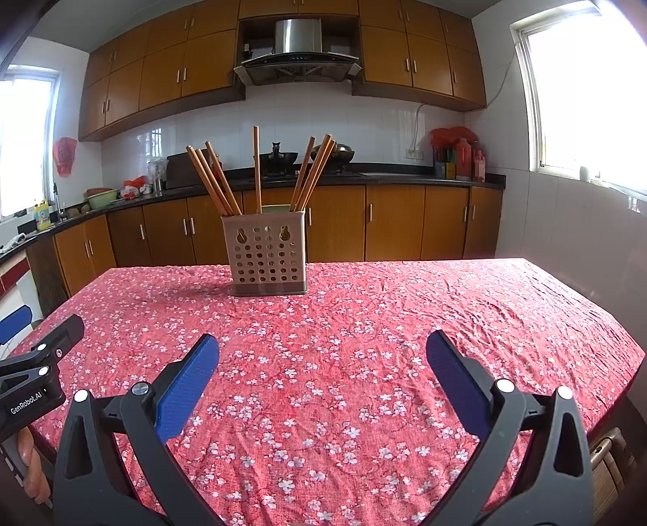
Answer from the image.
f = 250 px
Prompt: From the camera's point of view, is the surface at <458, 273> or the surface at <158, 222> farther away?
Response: The surface at <158, 222>

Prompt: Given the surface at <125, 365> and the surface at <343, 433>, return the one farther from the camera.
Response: The surface at <125, 365>

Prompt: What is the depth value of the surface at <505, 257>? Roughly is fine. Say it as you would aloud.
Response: One hundred sixty-one centimetres

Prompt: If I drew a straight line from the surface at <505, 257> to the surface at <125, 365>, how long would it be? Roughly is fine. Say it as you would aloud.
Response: Two hundred twenty-one centimetres

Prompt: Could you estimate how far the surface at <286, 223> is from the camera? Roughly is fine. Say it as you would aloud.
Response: Thirty-seven centimetres

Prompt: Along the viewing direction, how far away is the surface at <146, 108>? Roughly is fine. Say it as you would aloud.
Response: One hundred twenty-six centimetres

